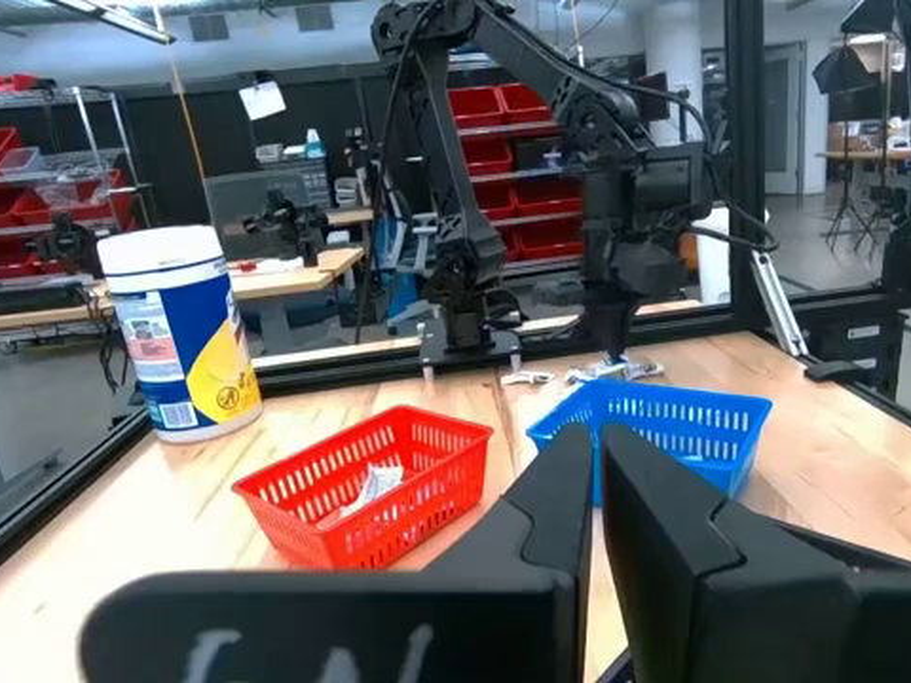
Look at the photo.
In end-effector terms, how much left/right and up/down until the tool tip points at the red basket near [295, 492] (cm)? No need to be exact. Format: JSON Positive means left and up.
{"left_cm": 19, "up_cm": -20}
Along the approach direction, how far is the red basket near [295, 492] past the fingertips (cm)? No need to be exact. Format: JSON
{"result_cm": 29}
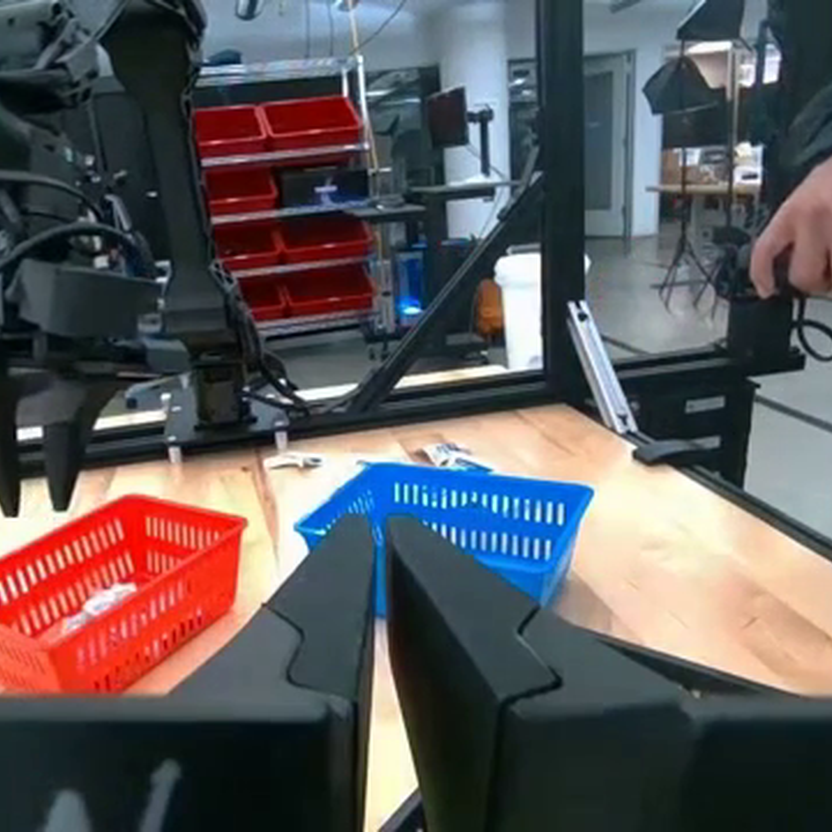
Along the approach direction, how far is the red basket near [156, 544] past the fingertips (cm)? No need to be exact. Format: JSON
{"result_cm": 35}
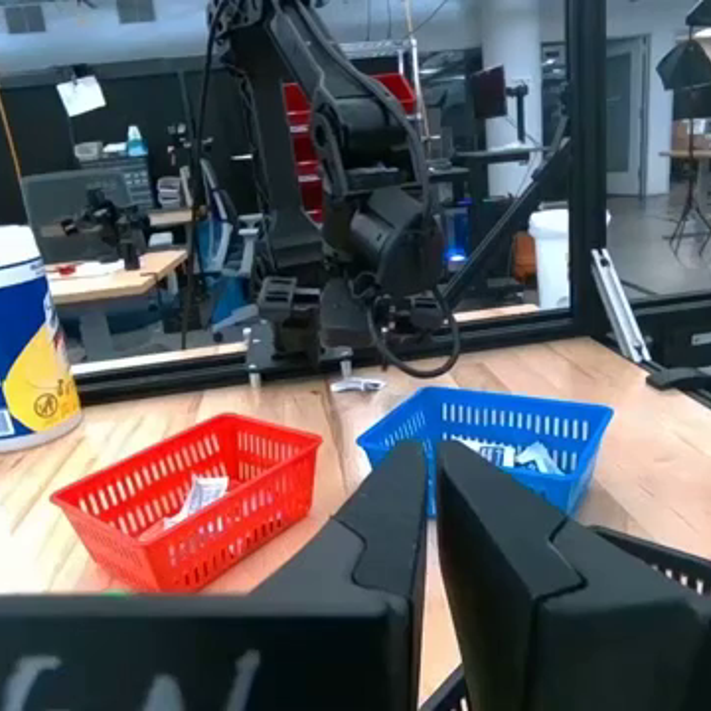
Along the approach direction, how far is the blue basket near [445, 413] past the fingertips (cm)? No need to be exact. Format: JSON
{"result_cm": 38}
